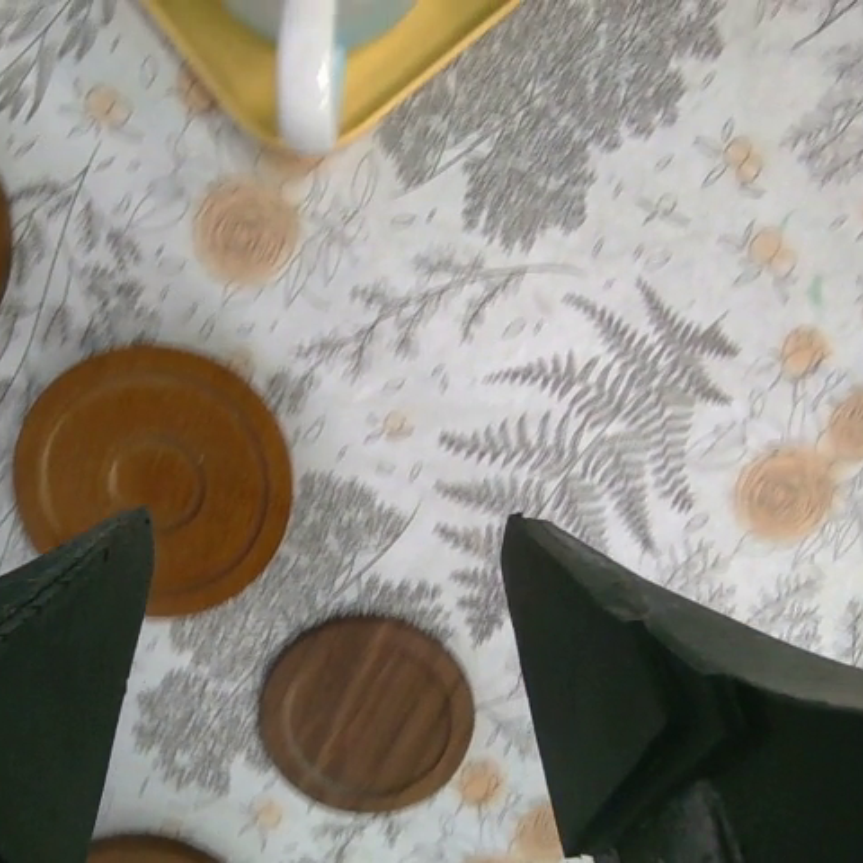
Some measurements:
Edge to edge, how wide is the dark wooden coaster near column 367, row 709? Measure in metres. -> Just about 0.09 metres.
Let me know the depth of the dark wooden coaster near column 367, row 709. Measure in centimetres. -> The camera is 32 centimetres from the dark wooden coaster near column 367, row 709.
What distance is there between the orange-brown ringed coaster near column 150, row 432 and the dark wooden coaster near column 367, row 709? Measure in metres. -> Around 0.14 metres, point to point.
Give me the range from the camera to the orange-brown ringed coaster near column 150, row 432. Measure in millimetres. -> Around 298 millimetres.
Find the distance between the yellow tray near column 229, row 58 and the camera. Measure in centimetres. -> I'd say 28 centimetres.
